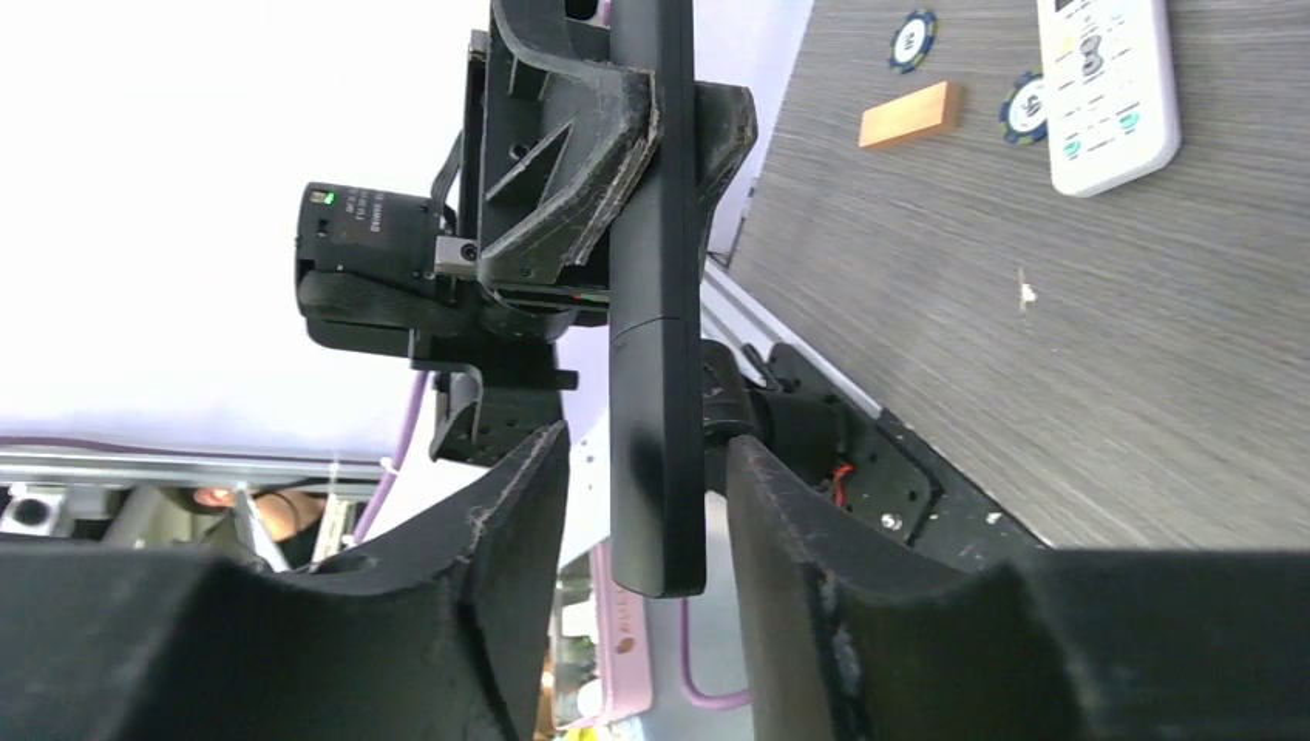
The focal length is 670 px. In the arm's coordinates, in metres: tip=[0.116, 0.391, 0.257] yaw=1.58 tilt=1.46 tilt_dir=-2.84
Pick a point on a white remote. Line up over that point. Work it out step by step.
White remote: at (1106, 60)
Where the gripper would land: (645, 448)
Gap right in the image ≈ 0.007 m
Gap up in the image ≈ 0.194 m
Image right, in the arm's axes = (cos(yaw), sin(yaw)) = (cos(1.58), sin(1.58)) = (-0.009, 1.000)
Image up, in the arm's axes = (-sin(yaw), cos(yaw)) = (-1.000, -0.009)
Move = gap right × image right + gap up × image up = 0.007 × (-0.009, 1.000) + 0.194 × (-1.000, -0.009) = (-0.194, 0.005) m
Goal = tip + move = (0.116, 0.391) + (-0.194, 0.005) = (-0.078, 0.396) m
Length of the move = √((-0.194)² + 0.005²) = 0.194 m
Lined up already (within 0.02 m)? 0.194 ≥ 0.02, so no
